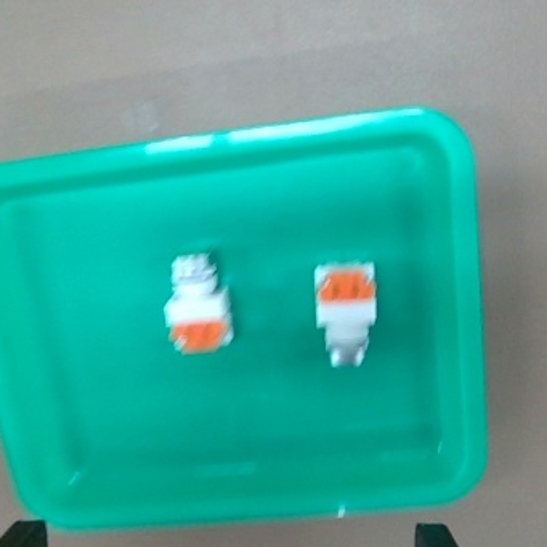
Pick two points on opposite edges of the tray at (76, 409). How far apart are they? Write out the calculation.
Physical span ≈ 26.1 cm
Opposite edges: (201, 136), (243, 520)
Apparent span = √((243 − 201)² + (520 − 136)²) = 386 px
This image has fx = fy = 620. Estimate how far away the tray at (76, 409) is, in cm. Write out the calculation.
Depth = focal length × physical span / apparent span = 620 × 26.1 / 386 = 41.9 cm
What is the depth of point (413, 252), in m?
0.406
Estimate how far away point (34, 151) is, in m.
0.403
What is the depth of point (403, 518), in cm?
46.1
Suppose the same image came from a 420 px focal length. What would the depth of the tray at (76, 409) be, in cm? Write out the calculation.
Depth = focal length × physical span / apparent span = 420 × 26.1 / 386 = 28.4 cm
